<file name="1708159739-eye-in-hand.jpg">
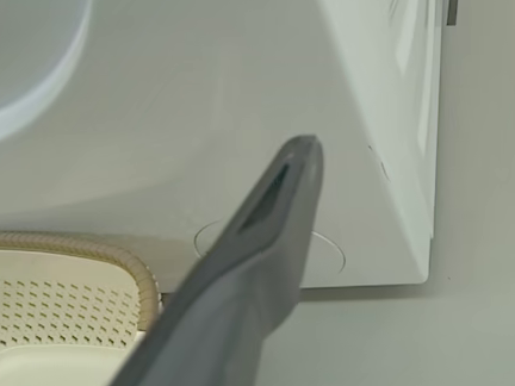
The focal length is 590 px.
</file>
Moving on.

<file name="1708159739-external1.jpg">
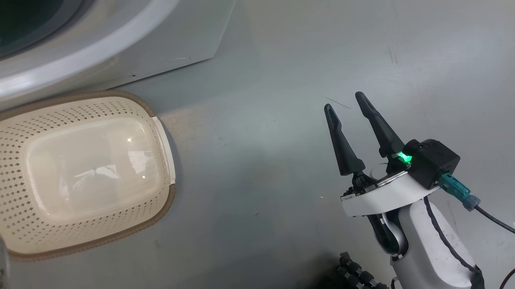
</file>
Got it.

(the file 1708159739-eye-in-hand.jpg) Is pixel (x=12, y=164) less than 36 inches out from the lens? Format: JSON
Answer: {"result": true}
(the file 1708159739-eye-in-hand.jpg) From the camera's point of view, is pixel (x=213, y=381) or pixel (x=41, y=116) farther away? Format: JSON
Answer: {"result": "pixel (x=41, y=116)"}
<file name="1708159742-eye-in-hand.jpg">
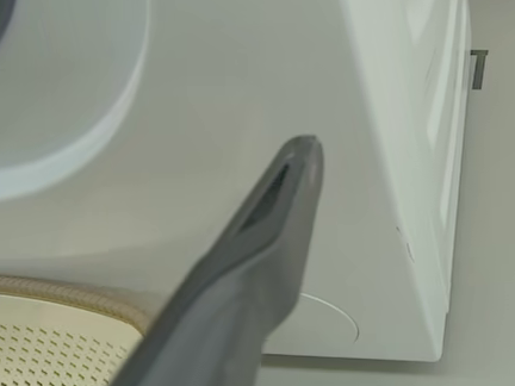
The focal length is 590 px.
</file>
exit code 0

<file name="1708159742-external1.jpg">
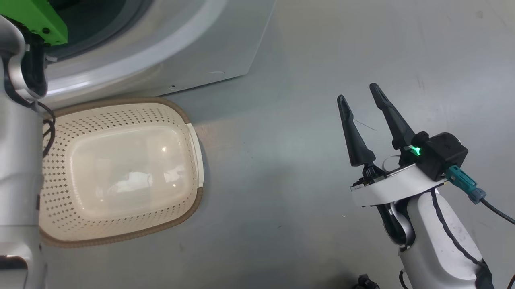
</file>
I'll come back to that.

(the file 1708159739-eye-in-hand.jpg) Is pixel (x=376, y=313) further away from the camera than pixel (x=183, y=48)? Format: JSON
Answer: {"result": true}
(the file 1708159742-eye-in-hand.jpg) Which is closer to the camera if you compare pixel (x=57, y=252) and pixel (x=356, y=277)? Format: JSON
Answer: {"result": "pixel (x=356, y=277)"}
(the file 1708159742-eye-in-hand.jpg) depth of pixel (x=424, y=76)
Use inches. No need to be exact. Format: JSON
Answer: {"result_in": 15}
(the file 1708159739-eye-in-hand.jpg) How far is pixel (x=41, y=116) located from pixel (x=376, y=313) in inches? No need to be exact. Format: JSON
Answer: {"result_in": 11}
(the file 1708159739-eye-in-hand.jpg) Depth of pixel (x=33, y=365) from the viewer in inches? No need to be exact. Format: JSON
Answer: {"result_in": 23}
